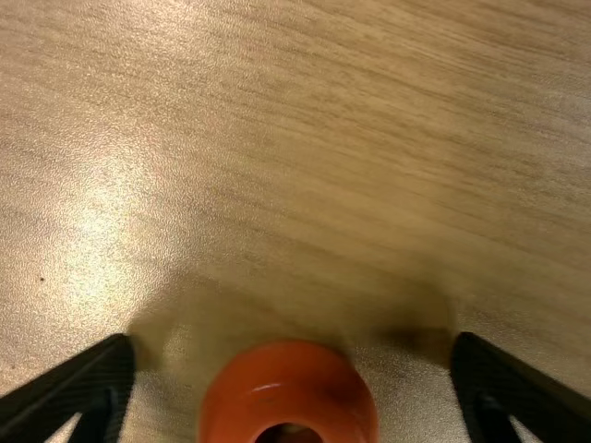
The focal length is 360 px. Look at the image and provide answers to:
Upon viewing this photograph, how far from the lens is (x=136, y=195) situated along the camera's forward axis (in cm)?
8.9

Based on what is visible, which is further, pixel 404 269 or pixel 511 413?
pixel 404 269

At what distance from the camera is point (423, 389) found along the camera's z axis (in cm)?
9.7

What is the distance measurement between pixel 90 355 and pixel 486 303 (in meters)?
0.097

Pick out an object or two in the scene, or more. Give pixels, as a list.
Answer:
- orange ring (287,389)

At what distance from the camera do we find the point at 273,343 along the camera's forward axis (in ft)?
0.292

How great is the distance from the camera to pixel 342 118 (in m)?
0.086

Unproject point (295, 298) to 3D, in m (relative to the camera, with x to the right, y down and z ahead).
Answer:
(0.001, 0.020, 0.093)

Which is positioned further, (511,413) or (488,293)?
(488,293)

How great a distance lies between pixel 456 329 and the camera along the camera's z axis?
94 millimetres

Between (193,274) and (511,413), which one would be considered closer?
(511,413)

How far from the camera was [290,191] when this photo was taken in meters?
0.089

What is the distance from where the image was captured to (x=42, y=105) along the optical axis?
86mm

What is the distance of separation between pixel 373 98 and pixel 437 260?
4.4 centimetres

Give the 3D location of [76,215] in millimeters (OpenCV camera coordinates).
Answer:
(-54, -2, 90)

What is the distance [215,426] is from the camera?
7.7 centimetres

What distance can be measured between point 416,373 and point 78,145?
4.14 inches

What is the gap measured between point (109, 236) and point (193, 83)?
0.144 feet
